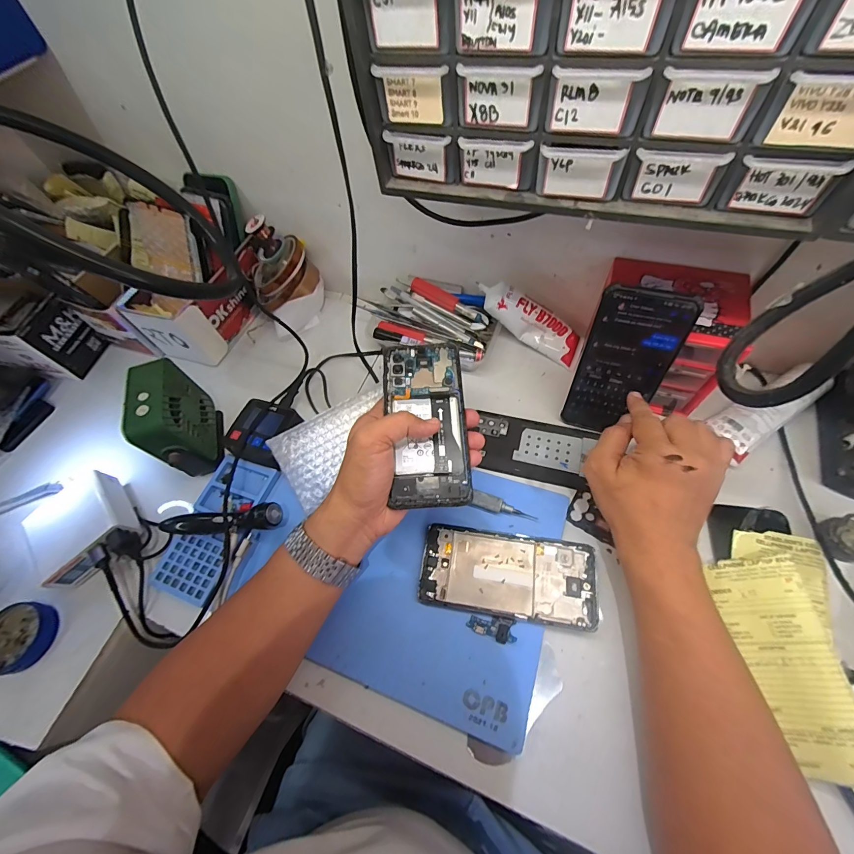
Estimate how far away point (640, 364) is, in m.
0.363
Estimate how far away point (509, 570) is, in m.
0.349
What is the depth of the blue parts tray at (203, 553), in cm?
40.2
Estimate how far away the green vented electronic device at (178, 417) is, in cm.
42.3
